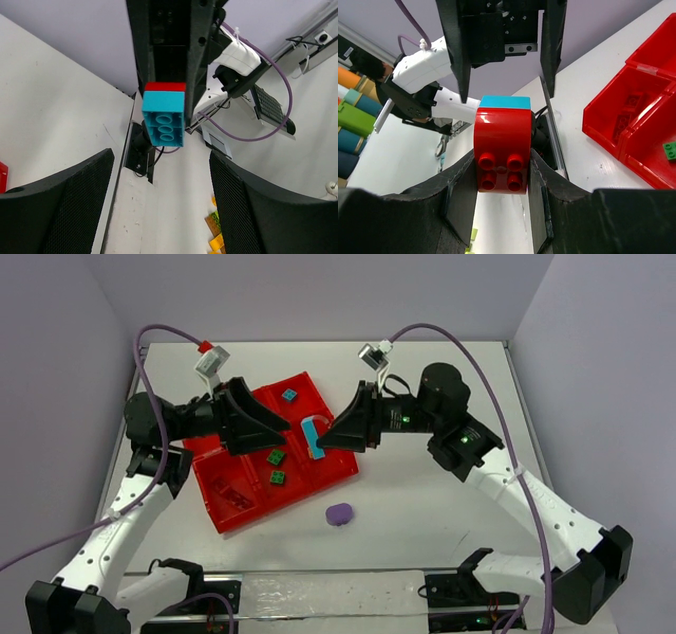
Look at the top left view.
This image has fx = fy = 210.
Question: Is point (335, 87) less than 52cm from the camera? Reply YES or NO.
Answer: NO

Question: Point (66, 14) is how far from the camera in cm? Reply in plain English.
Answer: The camera is 65.2cm from point (66, 14).

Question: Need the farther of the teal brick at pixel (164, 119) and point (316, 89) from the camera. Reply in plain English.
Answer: point (316, 89)

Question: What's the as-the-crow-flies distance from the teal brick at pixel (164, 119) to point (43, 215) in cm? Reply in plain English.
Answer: The distance is about 11.2cm.

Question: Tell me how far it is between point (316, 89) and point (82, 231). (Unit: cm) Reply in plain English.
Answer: ~119.4cm

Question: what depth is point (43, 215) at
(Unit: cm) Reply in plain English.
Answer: 6.9cm, roughly.

